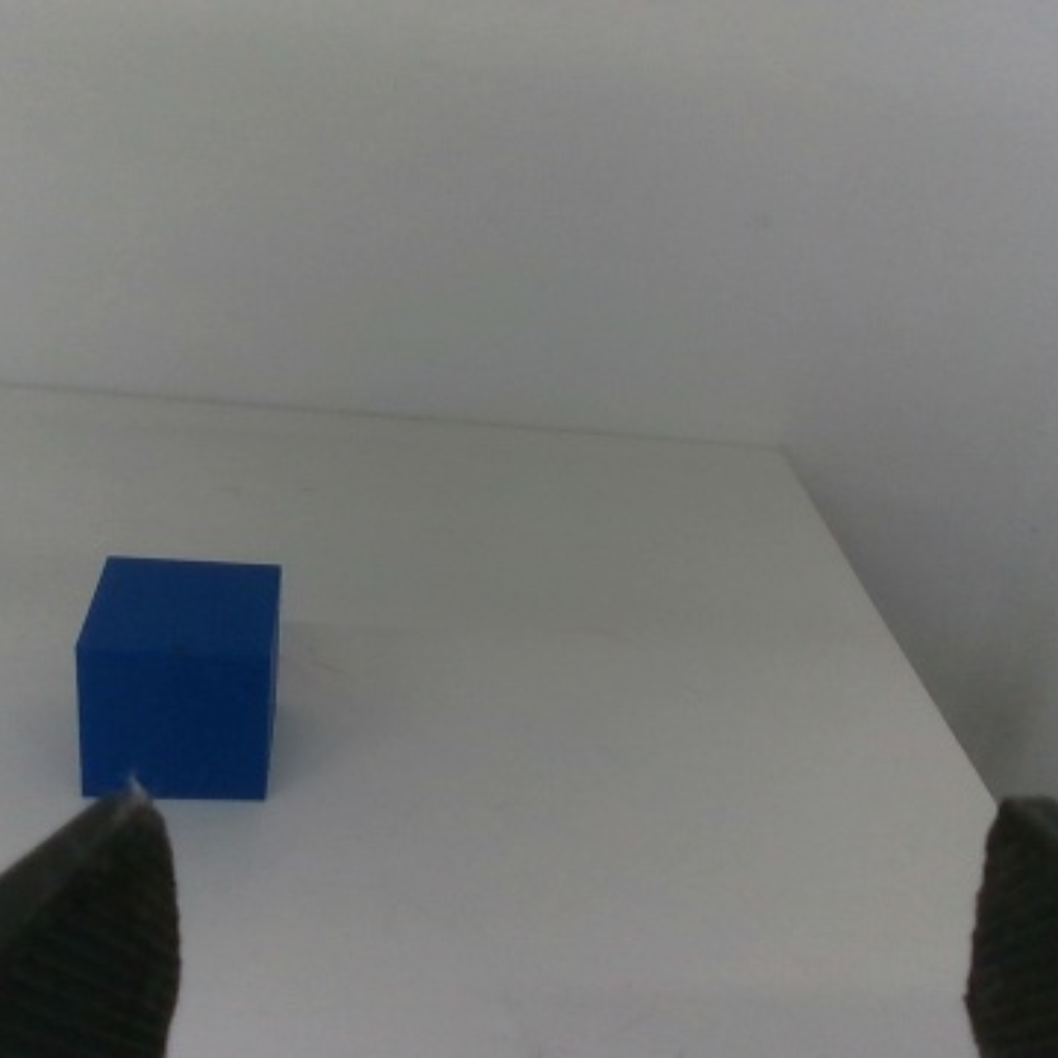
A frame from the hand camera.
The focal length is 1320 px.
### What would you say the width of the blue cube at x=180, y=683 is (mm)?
53 mm.

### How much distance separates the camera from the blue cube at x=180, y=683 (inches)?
14.3 in.

